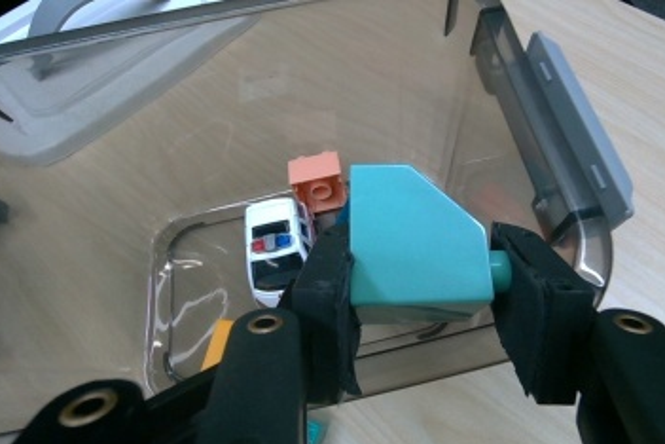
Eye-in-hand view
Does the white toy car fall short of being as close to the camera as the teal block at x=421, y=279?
Yes.
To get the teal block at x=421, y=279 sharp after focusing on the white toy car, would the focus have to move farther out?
No.
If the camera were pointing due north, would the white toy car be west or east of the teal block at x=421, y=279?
West.
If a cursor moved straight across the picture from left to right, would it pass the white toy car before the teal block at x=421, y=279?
Yes.
